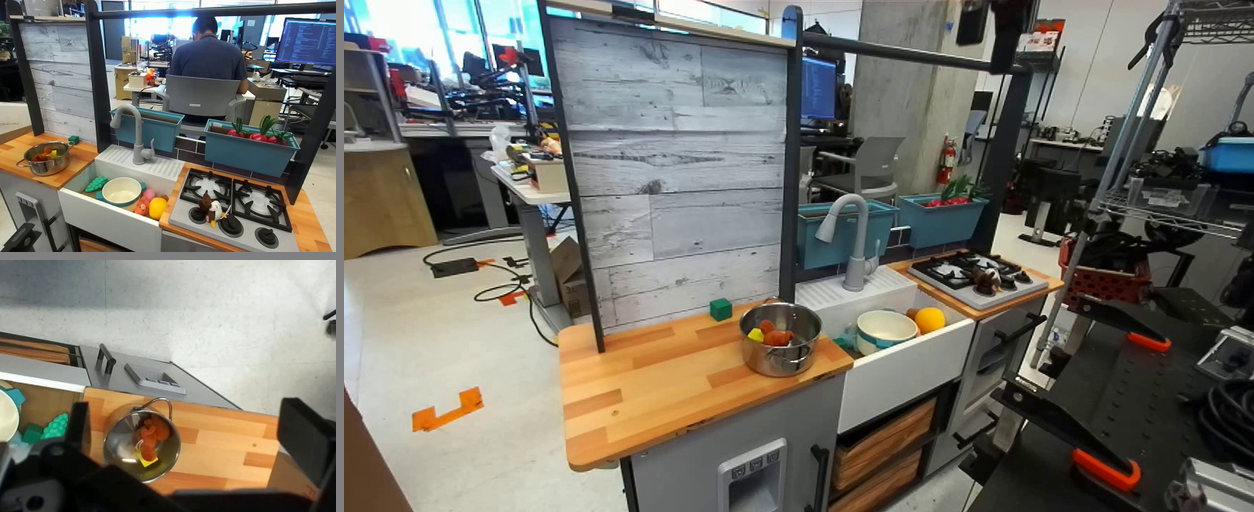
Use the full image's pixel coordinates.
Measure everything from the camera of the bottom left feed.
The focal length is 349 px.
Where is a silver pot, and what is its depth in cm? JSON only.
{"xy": [117, 446], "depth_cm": 63.2}
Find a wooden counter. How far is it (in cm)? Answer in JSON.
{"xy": [222, 443], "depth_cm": 66.7}
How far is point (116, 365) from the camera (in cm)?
90.2
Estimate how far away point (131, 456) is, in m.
0.63
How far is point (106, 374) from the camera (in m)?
0.76
